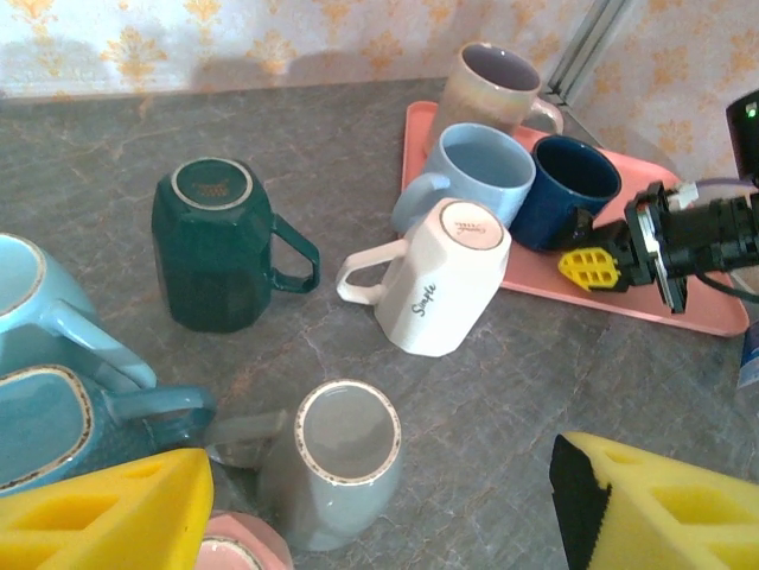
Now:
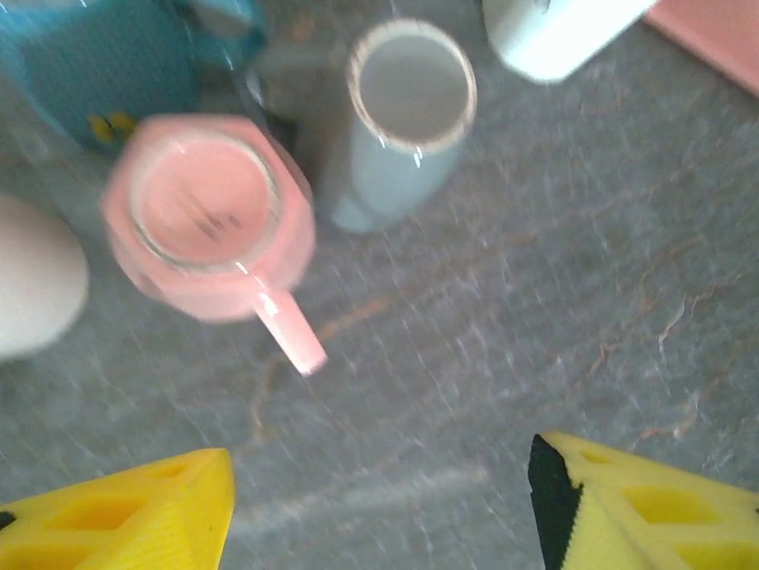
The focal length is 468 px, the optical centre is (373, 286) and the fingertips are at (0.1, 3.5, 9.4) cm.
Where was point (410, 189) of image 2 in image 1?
[371, 505]
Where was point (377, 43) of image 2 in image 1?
[313, 406]
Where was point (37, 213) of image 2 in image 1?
out of view
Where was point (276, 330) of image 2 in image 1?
out of view
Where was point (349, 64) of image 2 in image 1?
[294, 431]
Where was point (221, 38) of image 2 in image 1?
[176, 419]
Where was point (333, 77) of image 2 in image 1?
[284, 441]
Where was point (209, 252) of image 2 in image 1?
out of view
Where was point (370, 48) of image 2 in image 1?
[308, 412]
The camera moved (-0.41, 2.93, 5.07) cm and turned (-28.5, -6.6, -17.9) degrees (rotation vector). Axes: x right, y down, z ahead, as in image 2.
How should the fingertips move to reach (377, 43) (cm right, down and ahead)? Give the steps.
Match in image 1: (313, 406)
Lens distortion: small
Without the rotation = (313, 406) rotated by (28.5, 6.6, 17.9) degrees = (370, 156)
Shift in y = 156 − 43 = 113 px
Pixels from centre = 156 − 286 = -130 px
Depth = (focal length × move down − pixels from centre × move ahead) ÷ shift = (468 × 2.93 − (-130) × 5.07) ÷ 113 = (1371.24 − (-659.1)) ÷ 113 = 2030.34 ÷ 113 = 18.0 cm
Right of the camera = (x − centre x) × depth ÷ focal length = (377 − 373) × 18.0 ÷ 468 = 0.2 cm
Down from the camera = (y − centre y) × depth ÷ focal length = (43 − 286) × 18.0 ÷ 468 = -9.3 cm
Offset = (right, down, depth) − fingertips = (0.2, -9.3, 18.0) − (0.1, 3.5, 9.4) = (0.1, -12.8, 8.6) cm
Between the fingers? no
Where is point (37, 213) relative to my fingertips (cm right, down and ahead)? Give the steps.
Match in image 1: out of view, so can't triangulate
Depth ≈ 23.0 cm
Right of the camera ≈ -16.8 cm
Down from the camera ≈ -3.6 cm
Offset = (right, down, depth) − fingertips = (-16.8, -3.6, 23.0) − (0.1, 3.5, 9.4) = (-16.9, -7.1, 13.6) cm
Between the fingers? no
